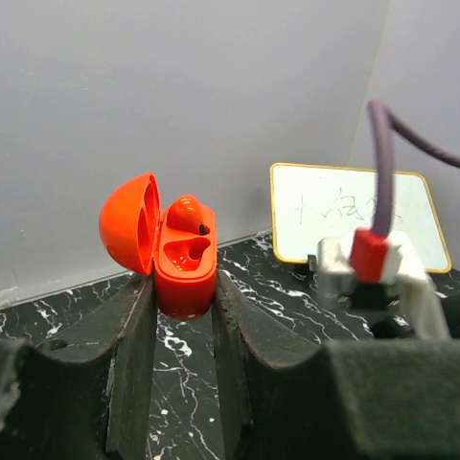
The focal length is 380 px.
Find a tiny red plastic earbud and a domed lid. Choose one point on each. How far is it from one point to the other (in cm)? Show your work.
Tiny red plastic earbud: pixel (183, 218), depth ≈ 13.8 cm
Domed lid: pixel (130, 211), depth ≈ 11.9 cm
Offset in the image plane ≈ 1.6 cm
Depth offset = 13.8 - 11.9 = 1.9 cm
Distance = √(offset in the image plane² + depth offset²) = √(1.6² + 1.9²) = 2.5 cm
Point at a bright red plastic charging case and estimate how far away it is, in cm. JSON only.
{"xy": [136, 235], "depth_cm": 11.4}
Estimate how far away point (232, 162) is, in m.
0.70
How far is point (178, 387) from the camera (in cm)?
41.3
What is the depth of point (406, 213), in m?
0.67
